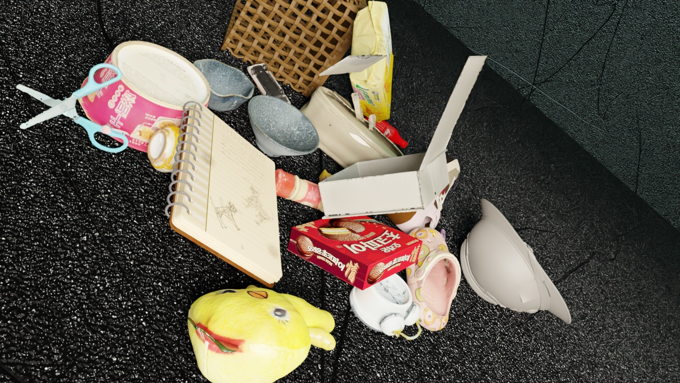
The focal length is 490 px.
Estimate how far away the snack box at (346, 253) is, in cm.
71.8
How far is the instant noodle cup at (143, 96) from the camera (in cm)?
69.7
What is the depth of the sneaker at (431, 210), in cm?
98.8
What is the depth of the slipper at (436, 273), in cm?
80.5
